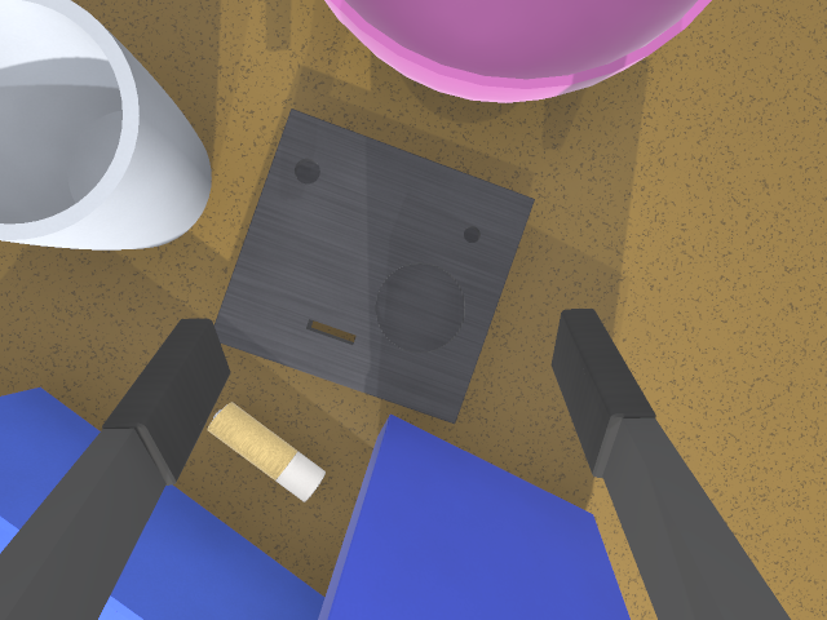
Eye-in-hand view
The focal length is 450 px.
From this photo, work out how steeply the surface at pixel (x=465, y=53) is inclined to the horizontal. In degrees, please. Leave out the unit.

12

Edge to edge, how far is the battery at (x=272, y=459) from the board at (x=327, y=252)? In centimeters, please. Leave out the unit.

2

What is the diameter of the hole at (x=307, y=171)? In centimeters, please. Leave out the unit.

1

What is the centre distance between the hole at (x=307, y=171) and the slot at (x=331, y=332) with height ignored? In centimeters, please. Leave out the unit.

7

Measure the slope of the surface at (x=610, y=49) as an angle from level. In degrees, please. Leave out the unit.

60

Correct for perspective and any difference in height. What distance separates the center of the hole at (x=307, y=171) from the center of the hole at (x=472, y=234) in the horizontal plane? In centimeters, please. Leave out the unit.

7

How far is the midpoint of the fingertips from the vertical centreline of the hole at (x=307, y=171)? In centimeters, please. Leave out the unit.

7

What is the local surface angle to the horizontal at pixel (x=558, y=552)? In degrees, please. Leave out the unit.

70

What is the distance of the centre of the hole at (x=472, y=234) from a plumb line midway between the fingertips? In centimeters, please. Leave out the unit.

5

